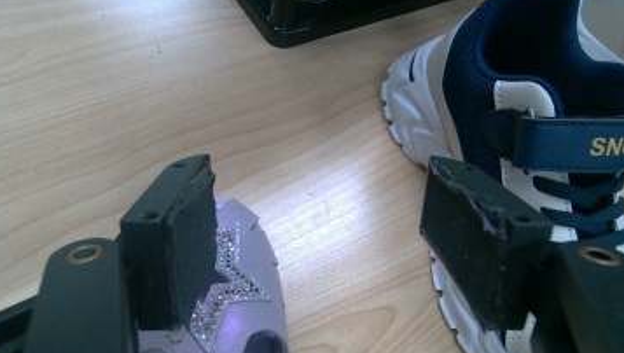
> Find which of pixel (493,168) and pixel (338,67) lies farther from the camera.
Pixel (338,67).
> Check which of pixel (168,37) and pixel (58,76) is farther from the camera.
Pixel (168,37).
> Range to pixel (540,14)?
7.7 inches.
